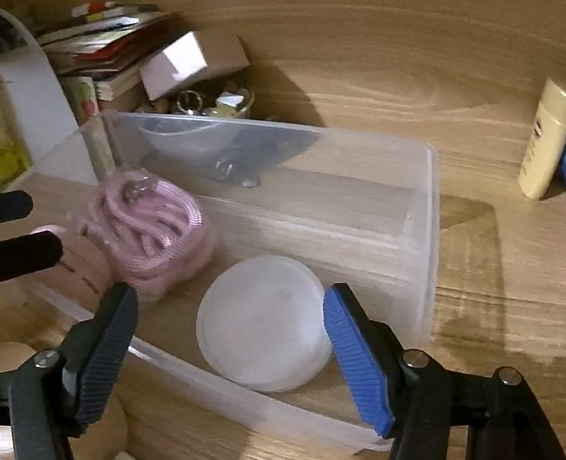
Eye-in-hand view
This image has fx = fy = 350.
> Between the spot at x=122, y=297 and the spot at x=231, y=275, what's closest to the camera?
spot at x=122, y=297
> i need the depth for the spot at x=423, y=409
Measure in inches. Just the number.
2.6
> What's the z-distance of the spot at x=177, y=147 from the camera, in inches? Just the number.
10.1
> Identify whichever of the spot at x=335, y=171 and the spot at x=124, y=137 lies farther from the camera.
spot at x=124, y=137
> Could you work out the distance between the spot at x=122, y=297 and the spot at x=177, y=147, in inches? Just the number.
7.2
